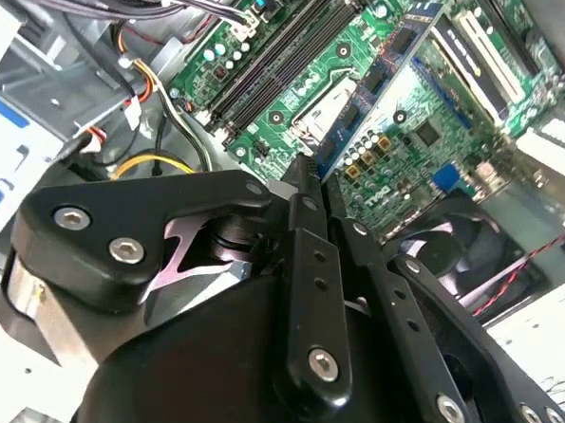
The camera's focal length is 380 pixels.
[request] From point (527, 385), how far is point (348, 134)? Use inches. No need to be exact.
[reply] 4 in
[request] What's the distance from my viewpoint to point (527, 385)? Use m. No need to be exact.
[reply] 0.09 m
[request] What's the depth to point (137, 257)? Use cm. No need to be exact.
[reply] 7 cm
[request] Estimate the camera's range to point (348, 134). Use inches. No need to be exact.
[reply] 6 in
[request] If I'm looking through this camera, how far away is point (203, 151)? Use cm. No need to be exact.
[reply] 32 cm
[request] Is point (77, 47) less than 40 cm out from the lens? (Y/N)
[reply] Y
